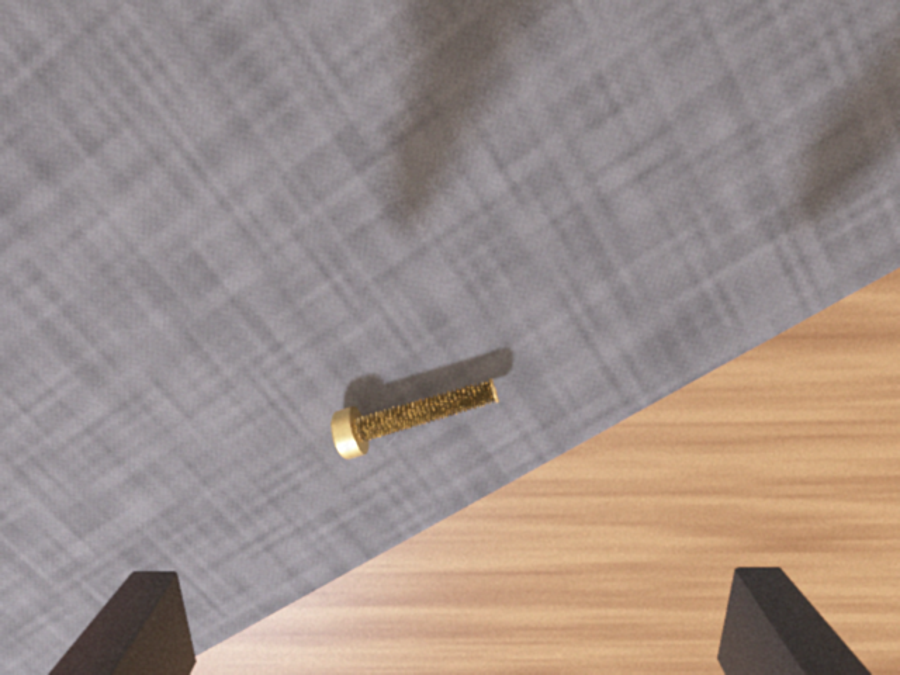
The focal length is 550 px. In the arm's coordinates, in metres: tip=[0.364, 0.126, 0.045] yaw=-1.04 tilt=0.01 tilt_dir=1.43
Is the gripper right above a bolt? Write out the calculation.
Bolt: pixel (386, 422)
Spot straight below the gripper: (455, 412)
Error right in the image ≈ -0.020 m
Error up in the image ≈ 0.001 m
Image right, in the arm's axes = (cos(yaw), sin(yaw)) = (cos(-1.04), sin(-1.04)) = (0.506, -0.862)
Image up, in the arm's axes = (-sin(yaw), cos(yaw)) = (0.862, 0.506)
Move = error right × image right + error up × image up = -0.020 × (0.506, -0.862) + 0.001 × (0.862, 0.506) = (-0.009, 0.018) m
Goal = tip + move = (0.364, 0.126) + (-0.009, 0.018) = (0.355, 0.144) m
Distance to move = √((-0.009)² + 0.018²) = 0.02012 m
Lined up (within 0.02 m)? 0.02012 ≥ 0.02, so no
